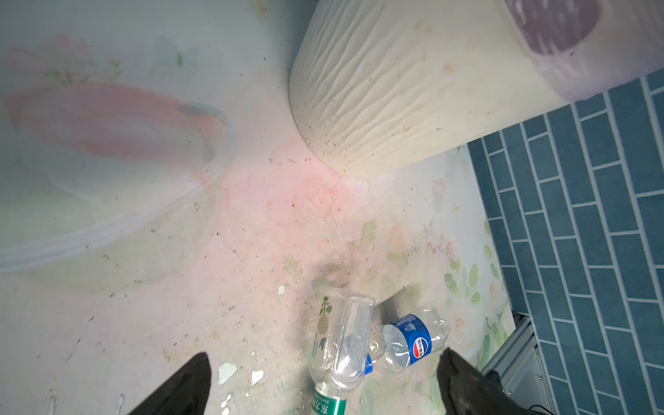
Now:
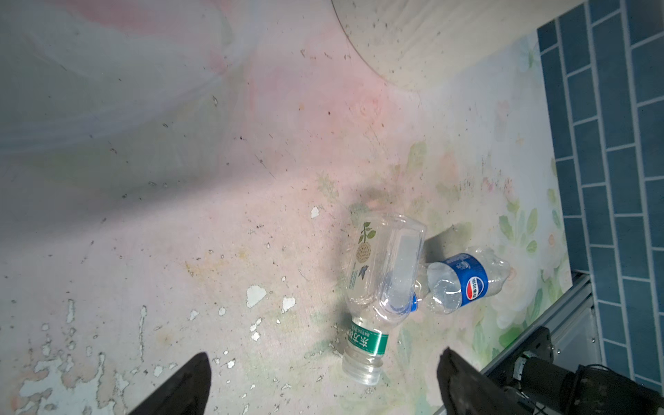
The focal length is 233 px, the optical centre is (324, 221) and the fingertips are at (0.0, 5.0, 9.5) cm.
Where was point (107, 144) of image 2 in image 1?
[100, 252]
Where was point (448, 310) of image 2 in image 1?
[399, 370]
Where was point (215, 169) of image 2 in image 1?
[194, 262]
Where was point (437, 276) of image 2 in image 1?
[389, 338]
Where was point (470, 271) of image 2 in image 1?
[415, 333]
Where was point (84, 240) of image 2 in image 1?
[71, 339]
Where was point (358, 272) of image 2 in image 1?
[319, 343]
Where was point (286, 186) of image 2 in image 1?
[256, 270]
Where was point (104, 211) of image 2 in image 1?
[92, 311]
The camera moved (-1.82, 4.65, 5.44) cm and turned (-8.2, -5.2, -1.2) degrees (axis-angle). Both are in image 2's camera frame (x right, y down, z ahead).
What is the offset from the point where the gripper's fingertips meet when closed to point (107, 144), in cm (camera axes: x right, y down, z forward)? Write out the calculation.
Same point in image 1: (100, 252)
Lens distortion: small, but non-square pixels can throw off triangulation
Estimated depth ≈ 18.1 cm
Right of the camera ≈ -16.9 cm
Down from the camera ≈ -5.7 cm
From the fingertips = (right, down, depth) − fingertips = (-16.9, -5.7, 18.1) − (0.0, 5.0, 9.5) = (-16.9, -10.7, 8.6) cm
Would closing now pinch that exact spot? no
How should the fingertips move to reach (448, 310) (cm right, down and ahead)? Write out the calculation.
Same point in image 1: (399, 370)
Lens distortion: small
Corrected for the turn = (399, 370) rotated by (8.2, 5.2, 1.2) degrees = (414, 332)
Disparity in x = 414 − 448 = -34 px
Pixels from centre = 414 − 324 = 90 px
Depth = (focal length × move right − pixels from centre × move ahead) / disparity = (233 × (-1.82) − 90 × 5.44) / (-34) = (-424.06 − 489.6) / (-34) = -913.66 / (-34) = 26.9 cm
Right of the camera ≈ 14.4 cm
Down from the camera ≈ 9.6 cm
From the fingertips = (right, down, depth) − fingertips = (14.4, 9.6, 26.9) − (0.0, 5.0, 9.5) = (14.4, 4.6, 17.4) cm
Would closing now pinch that exact spot? no
